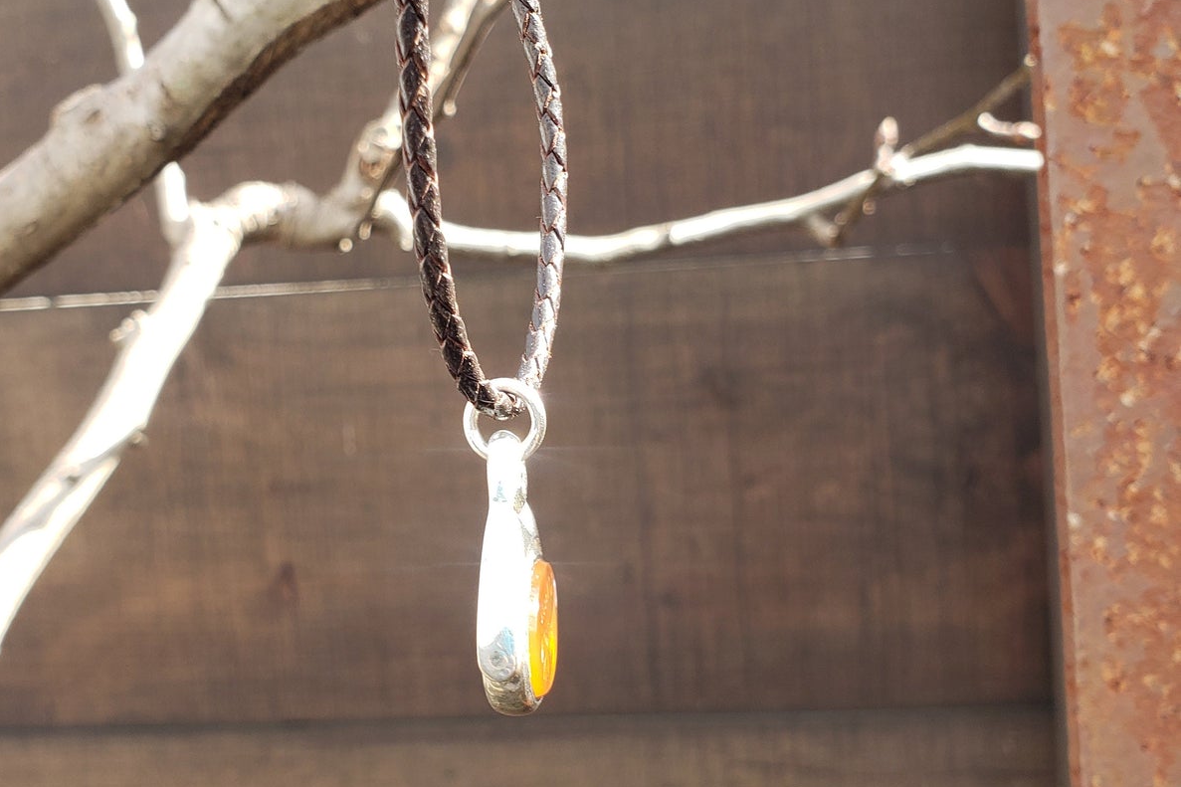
The depth of the thin twig at [734, 213] is 46 cm.
The nearer to the camera, of the spot at [1054, 129] and the spot at [4, 723], is the spot at [1054, 129].
The thin twig at [734, 213] and the silver pendant at [514, 568] sit about 22 cm from each other.
The photo places the orange gemstone at [543, 629] at a depth of 26 cm.
The silver pendant at [514, 568] sits 25 cm from the camera.
